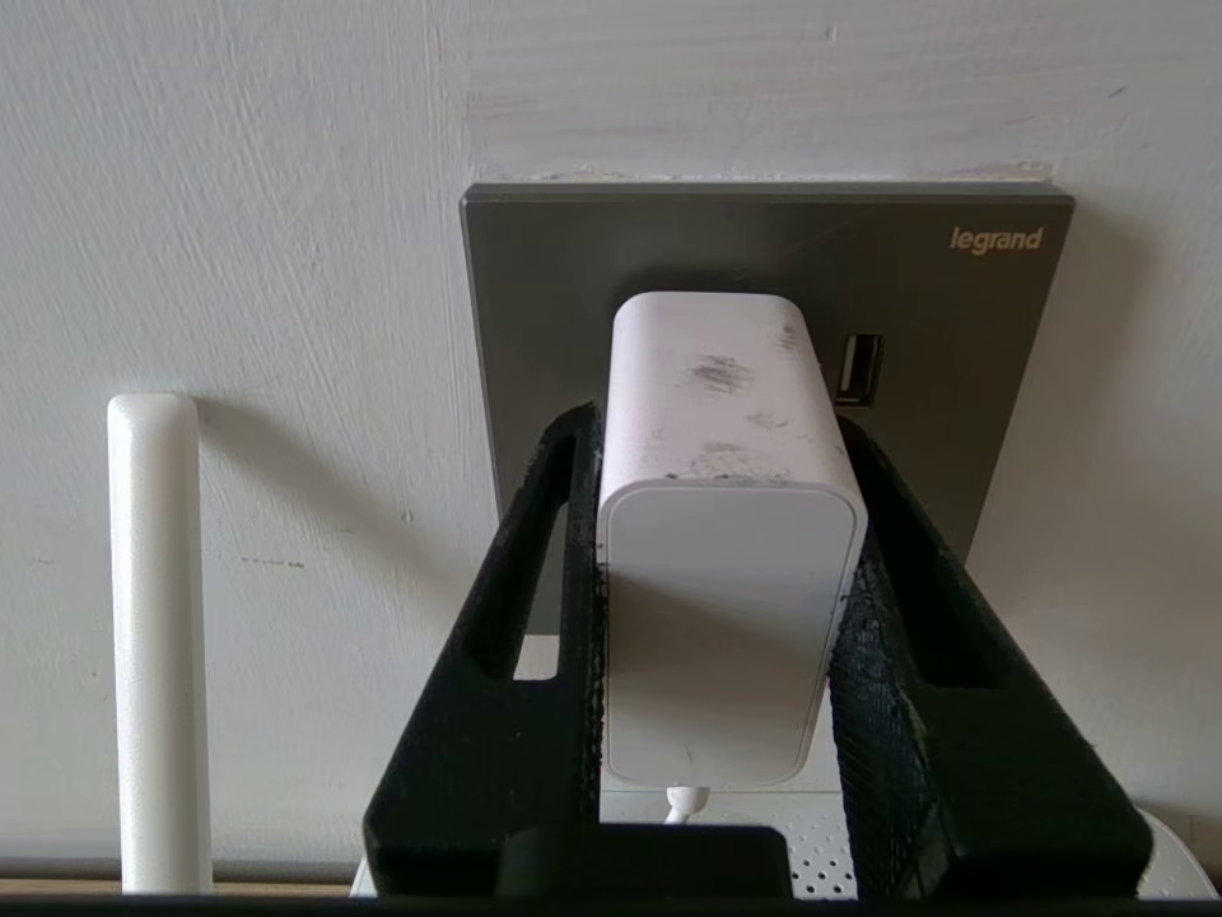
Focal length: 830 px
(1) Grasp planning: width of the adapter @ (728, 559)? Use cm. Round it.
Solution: That'd be about 3 centimeters.
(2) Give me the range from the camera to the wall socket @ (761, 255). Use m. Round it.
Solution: Maybe 0.12 meters.
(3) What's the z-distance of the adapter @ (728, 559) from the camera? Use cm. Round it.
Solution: That's 10 centimeters.
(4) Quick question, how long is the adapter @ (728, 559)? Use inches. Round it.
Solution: I'd say 3 inches.
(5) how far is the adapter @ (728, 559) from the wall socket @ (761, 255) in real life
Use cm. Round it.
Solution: ~5 centimeters
